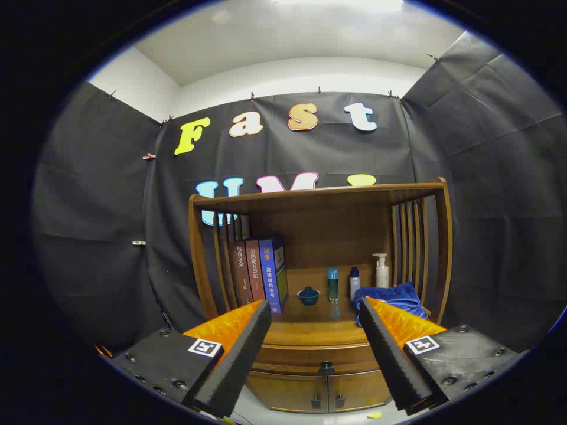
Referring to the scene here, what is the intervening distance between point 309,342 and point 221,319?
0.373 metres

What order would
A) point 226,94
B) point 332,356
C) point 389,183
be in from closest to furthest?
point 332,356
point 389,183
point 226,94

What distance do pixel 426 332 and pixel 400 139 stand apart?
1533 mm

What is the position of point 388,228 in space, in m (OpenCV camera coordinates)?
(0.398, 0.070, 0.660)

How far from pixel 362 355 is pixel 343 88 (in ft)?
6.757

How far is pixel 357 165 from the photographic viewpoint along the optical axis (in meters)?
1.171

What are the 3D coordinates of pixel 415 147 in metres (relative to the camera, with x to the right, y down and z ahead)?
(0.951, -0.575, 1.115)

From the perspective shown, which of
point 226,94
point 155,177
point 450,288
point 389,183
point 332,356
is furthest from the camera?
point 226,94

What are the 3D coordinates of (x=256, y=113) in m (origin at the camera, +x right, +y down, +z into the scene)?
(-0.252, -0.926, 1.377)

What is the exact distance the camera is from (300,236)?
73.1cm

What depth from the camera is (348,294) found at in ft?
2.078

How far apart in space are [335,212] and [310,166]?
0.607 m

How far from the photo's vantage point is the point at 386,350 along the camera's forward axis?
59mm

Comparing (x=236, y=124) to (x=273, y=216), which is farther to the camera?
(x=236, y=124)

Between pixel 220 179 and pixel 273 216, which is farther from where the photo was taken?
pixel 220 179

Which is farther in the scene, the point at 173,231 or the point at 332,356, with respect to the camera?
the point at 173,231

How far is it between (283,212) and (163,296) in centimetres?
124.1

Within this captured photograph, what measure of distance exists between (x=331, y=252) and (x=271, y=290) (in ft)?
0.930

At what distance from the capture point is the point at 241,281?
567mm

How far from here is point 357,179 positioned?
44.95 inches

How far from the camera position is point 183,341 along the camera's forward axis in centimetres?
6.2

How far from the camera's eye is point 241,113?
1.396 metres

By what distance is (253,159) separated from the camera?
127.2 centimetres
